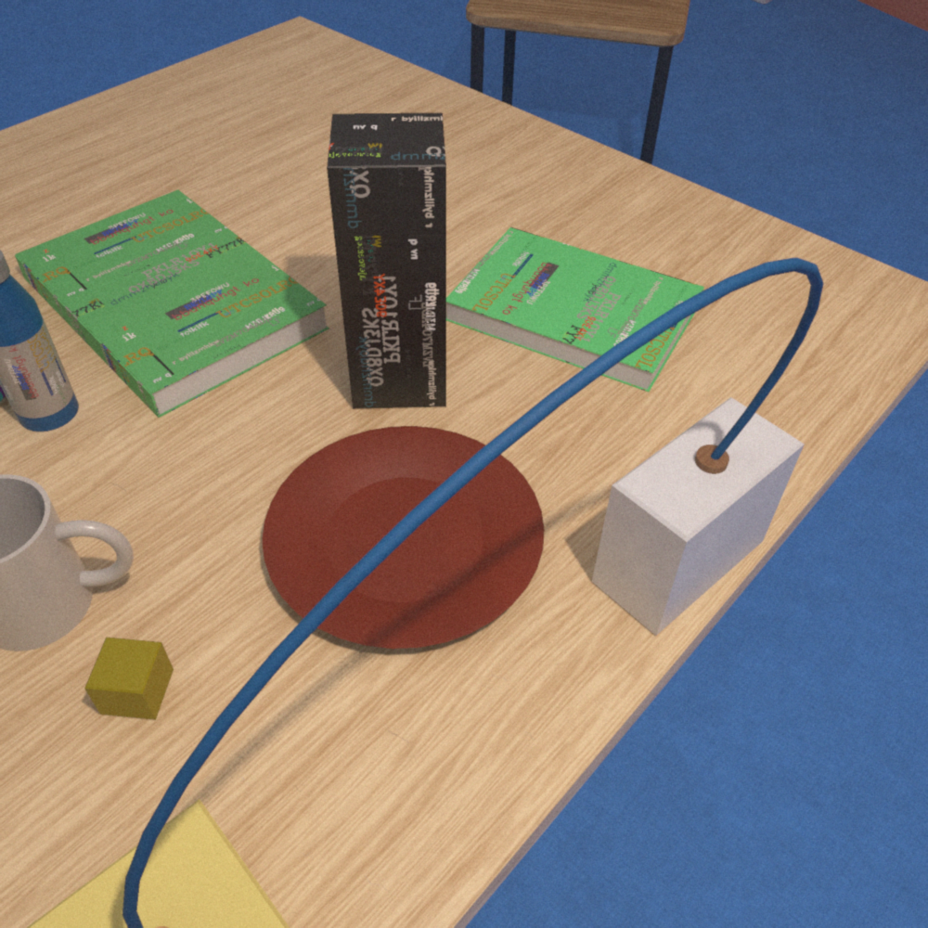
### Tell me the distance from the viewpoint to the cube located at <130, 678>.
Approx. 50.7 cm.

### How far away from the viewer does the mug located at <45, 567> sit?
Approx. 52.4 cm.

### Which has more distance from the camera: point <559, 768> or the book located at <570, 304>?
The book located at <570, 304>.

### dist the mug located at <45, 567> to the box located at <391, 254>?
Approx. 29.0 cm.

### From the camera's point of view, how much farther is point <118, 116> than the box located at <391, 254>?
Approx. 41.8 cm.

### Estimate the camera's range to point <784, 637>.
Approx. 135.9 cm.

### Give me the depth of point <393, 365>.
Approx. 67.2 cm.

### what is distance of point <653, 168> to the camera
Approx. 95.8 cm.

